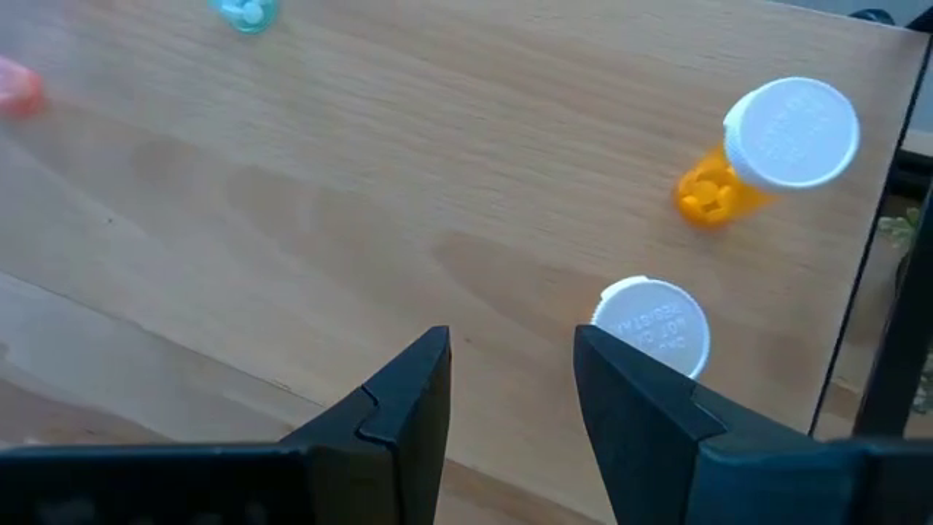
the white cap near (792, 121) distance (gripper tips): 0.08m.
